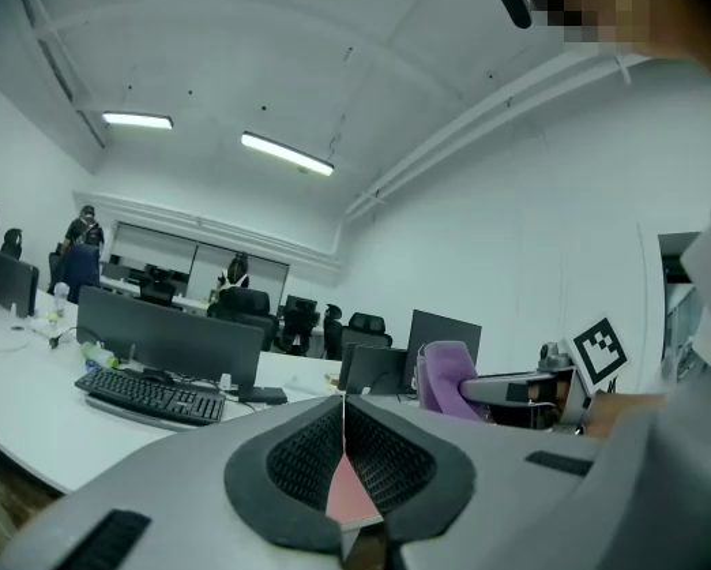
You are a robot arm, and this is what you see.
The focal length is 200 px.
is the spot at pixel (203,434) closer than 0.02 m to the camera no
Tell me the distance from the viewpoint to the spot at pixel (406,266). Give it in metres. Just the number. 2.42
Work out how far the spot at pixel (367,172) is from the camera's viewpoint. Give it in metres. Just the number. 3.04
how far is the spot at pixel (443,202) from the spot at pixel (406,266) in real life
Give it in metres. Just the number. 0.83
Which is the more distant of the spot at pixel (443,202) and the spot at pixel (403,374)? spot at pixel (443,202)
Depth estimate for the spot at pixel (251,292), please. Give it in metres. Just the number. 1.39
Depth reading at the spot at pixel (303,359), in metres? Just the number. 1.35
